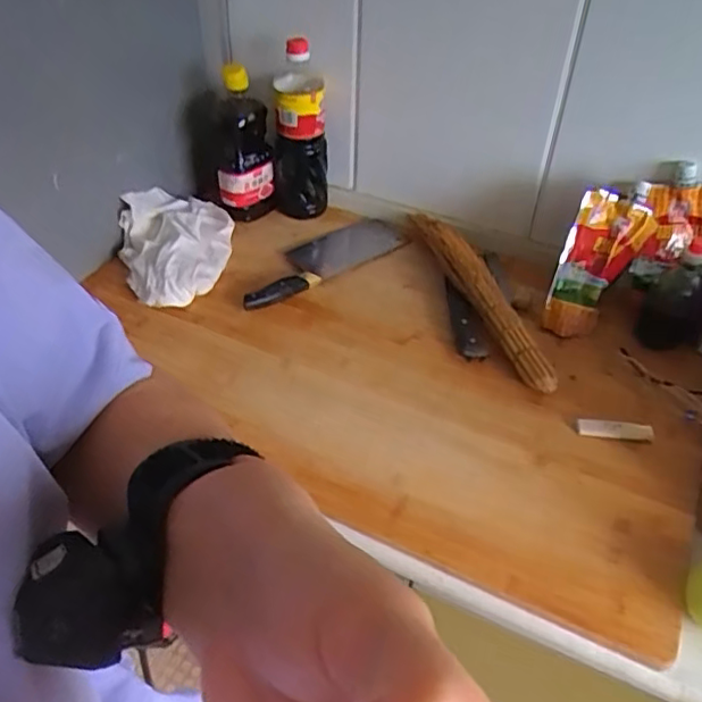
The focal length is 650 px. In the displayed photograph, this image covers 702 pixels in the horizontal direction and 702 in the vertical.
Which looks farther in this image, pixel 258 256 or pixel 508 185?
pixel 258 256

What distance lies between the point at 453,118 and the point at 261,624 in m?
0.81

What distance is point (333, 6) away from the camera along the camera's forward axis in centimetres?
96.1

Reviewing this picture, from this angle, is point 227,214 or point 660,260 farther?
point 227,214

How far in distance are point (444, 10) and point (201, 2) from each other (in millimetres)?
442

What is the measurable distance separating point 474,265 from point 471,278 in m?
0.03

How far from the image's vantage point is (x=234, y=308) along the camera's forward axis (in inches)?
35.62

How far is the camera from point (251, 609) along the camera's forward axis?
0.578 ft

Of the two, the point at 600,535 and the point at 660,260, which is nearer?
the point at 600,535

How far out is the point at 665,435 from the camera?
0.77 m

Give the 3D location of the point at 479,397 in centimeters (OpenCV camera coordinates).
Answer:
(15.8, 5.6, 79.6)

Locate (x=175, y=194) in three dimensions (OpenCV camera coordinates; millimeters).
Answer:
(-276, -246, 1025)

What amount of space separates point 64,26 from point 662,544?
1097mm

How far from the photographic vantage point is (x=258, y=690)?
177 millimetres

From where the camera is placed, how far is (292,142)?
3.225 ft

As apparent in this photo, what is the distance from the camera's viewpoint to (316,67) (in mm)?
1088

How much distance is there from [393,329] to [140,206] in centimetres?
41.0

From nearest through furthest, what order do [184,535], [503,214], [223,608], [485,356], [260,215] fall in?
[223,608]
[184,535]
[485,356]
[503,214]
[260,215]

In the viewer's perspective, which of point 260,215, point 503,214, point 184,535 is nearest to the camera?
point 184,535

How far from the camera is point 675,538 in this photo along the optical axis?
0.66 meters

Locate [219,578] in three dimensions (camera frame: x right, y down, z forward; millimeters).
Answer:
(-41, 71, 202)

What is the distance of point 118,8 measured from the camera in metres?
0.97

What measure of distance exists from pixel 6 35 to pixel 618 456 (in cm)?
110.1
